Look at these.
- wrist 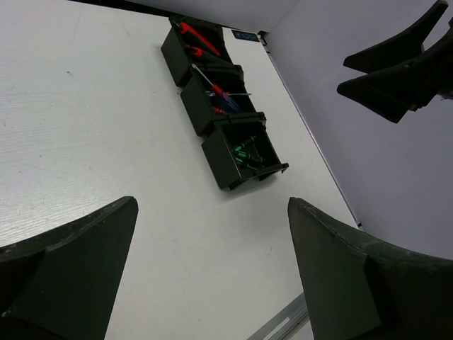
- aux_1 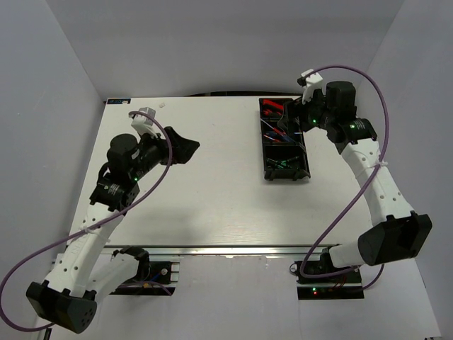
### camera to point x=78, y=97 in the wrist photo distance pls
The depth of point x=78, y=97 in the wrist photo is 46.6 centimeters.

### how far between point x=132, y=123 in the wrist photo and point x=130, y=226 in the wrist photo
In the real scene, point x=132, y=123 in the wrist photo and point x=130, y=226 in the wrist photo are separated by 39.4 centimeters, point to point.

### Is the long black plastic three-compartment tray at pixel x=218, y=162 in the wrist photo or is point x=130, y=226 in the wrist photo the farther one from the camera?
For the long black plastic three-compartment tray at pixel x=218, y=162 in the wrist photo versus point x=130, y=226 in the wrist photo, the deeper object is the long black plastic three-compartment tray at pixel x=218, y=162 in the wrist photo.

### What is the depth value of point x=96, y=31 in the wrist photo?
Point x=96, y=31 in the wrist photo has a depth from the camera of 53.7 centimeters.

